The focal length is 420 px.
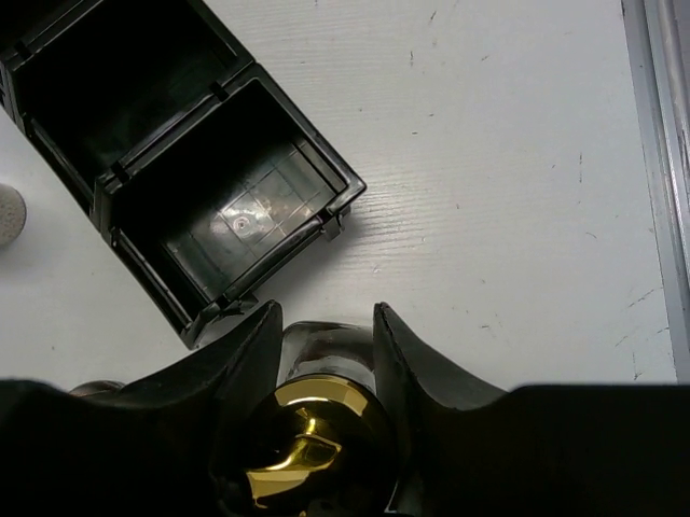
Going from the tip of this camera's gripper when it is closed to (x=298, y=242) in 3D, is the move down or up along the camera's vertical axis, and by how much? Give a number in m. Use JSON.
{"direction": "up", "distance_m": 0.031}

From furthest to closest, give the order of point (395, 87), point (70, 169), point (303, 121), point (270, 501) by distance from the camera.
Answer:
1. point (395, 87)
2. point (70, 169)
3. point (303, 121)
4. point (270, 501)

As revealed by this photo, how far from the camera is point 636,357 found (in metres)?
0.34

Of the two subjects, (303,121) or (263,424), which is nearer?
(263,424)

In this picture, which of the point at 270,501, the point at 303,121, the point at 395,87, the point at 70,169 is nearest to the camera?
the point at 270,501

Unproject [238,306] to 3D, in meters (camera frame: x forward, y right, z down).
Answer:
(0.308, -0.078, 0.030)

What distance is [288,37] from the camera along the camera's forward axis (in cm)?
37.9

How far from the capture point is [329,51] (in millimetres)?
376

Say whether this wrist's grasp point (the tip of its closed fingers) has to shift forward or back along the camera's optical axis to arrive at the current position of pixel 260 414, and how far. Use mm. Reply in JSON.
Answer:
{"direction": "back", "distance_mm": 46}

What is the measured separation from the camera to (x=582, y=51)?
36.5cm

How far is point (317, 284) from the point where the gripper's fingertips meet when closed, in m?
0.21

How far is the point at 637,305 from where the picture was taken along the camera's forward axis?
0.34 m

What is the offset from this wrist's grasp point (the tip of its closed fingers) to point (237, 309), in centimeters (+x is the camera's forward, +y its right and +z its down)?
(16.3, -7.3, 1.7)

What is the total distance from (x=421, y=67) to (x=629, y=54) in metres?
0.18

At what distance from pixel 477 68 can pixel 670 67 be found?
181 mm

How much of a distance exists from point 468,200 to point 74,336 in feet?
1.17

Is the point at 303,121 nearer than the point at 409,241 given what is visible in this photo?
Yes

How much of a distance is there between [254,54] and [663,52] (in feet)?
1.22

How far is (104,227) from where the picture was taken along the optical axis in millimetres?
322

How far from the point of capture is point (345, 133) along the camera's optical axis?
1.208 ft

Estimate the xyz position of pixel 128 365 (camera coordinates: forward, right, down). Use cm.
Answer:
(35.6, -18.4, 8.6)

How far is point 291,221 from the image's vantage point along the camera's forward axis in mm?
358

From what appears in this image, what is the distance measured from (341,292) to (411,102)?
0.18 meters

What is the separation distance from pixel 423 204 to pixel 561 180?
118mm

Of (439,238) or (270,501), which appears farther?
(439,238)

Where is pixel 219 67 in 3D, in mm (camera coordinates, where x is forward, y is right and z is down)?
(373, -112, -176)

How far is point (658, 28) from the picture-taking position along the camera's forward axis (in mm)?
384
